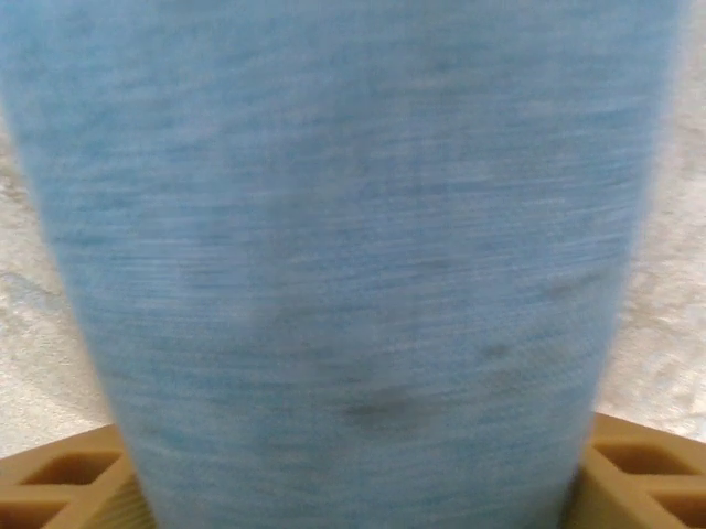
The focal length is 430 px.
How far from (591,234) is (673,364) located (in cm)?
5.8

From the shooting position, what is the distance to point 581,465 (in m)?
0.062

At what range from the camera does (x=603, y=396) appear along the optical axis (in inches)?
3.60

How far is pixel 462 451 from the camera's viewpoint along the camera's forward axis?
0.174ft

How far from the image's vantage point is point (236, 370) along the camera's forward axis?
50mm

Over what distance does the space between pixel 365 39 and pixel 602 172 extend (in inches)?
1.22

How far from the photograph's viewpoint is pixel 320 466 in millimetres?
52

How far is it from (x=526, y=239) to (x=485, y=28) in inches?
0.90

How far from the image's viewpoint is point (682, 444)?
0.068 m

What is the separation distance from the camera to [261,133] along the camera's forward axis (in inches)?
1.75

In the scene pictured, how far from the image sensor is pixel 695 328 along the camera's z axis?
84 millimetres

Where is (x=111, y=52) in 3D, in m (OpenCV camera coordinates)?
(-0.024, -0.021, 0.043)

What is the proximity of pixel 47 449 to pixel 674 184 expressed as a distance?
0.114 meters

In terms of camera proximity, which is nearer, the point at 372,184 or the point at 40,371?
the point at 372,184

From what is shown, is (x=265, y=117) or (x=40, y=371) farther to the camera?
(x=40, y=371)

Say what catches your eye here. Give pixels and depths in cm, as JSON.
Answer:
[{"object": "blue fabric pouch", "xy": [353, 244], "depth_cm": 4.7}]

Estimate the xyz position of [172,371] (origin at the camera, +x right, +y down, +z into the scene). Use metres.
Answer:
(-0.021, 0.013, 0.052)
